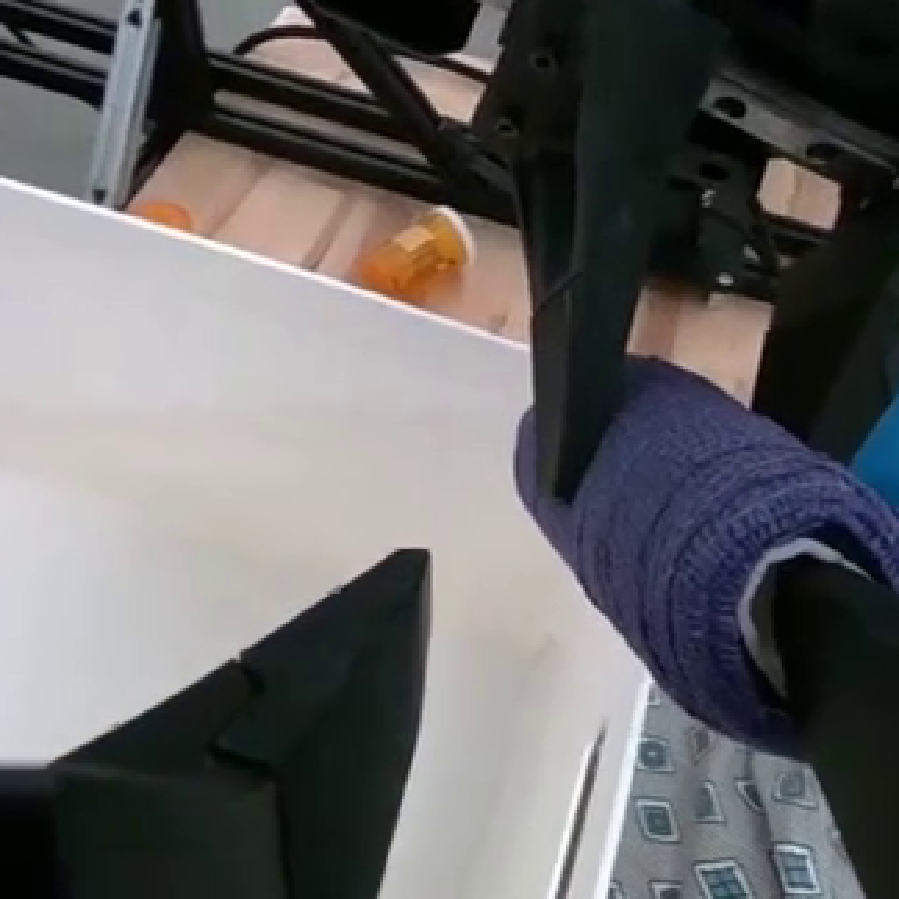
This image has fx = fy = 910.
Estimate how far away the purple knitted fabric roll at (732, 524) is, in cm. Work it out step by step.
True span ≈ 3.7 cm
Endpoints: (615, 620), (817, 456)
Apparent span = √((817 − 615)² + (620 − 456)²) = 260 px
Depth = focal length × true span ÷ apparent span = 910 × 3.7 ÷ 260 = 12.9 cm
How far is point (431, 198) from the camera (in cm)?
65.9
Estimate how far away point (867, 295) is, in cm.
16.5
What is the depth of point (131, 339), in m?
0.375
